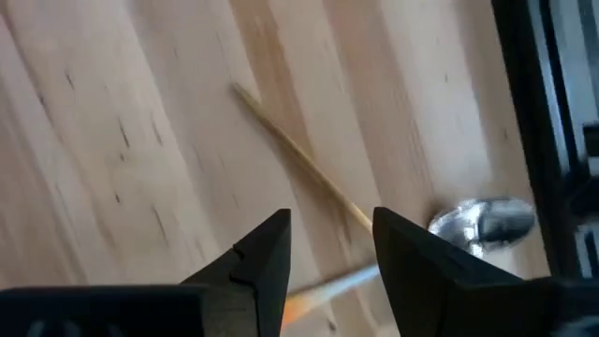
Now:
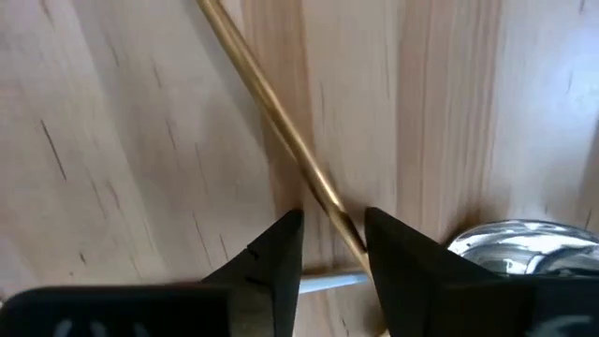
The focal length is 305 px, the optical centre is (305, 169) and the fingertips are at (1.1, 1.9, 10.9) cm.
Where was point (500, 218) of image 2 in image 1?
[452, 204]
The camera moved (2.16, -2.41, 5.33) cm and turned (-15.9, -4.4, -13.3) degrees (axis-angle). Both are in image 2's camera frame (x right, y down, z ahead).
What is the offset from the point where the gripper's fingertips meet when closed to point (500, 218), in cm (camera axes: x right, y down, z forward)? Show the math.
Match in image 1: (452, 204)
Lens distortion: small
Without the rotation = (452, 204) rotated by (15.9, 4.4, 13.3) degrees = (478, 156)
Parallax in y = 156 − 218 = -62 px
Pixels from centre = 156 − 169 = -13 px
Depth = (focal length × move down − pixels from centre × move ahead) ÷ parallax = (305 × (-2.41) − (-13) × 5.33) ÷ (-62) = (-735.05 − (-69.29)) ÷ (-62) = -665.76 ÷ (-62) = 10.7 cm
Right of the camera = (x − centre x) × depth ÷ focal length = (500 − 305) × 10.7 ÷ 305 = 6.8 cm
Down from the camera = (y − centre y) × depth ÷ focal length = (218 − 169) × 10.7 ÷ 305 = 1.7 cm
Offset = (right, down, depth) − fingertips = (6.8, 1.7, 10.7) − (1.1, 1.9, 10.9) = (5.7, -0.2, -0.2) cm
Is that point where the fingertips would close? no
